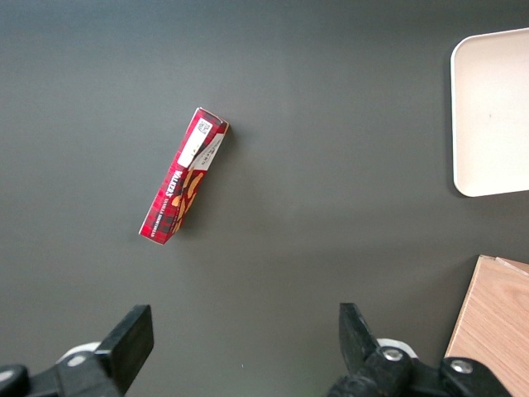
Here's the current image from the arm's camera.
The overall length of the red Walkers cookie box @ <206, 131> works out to 0.21 m.
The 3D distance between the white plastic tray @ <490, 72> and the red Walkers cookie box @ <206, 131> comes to 0.48 m.
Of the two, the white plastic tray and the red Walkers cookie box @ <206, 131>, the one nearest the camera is the red Walkers cookie box.
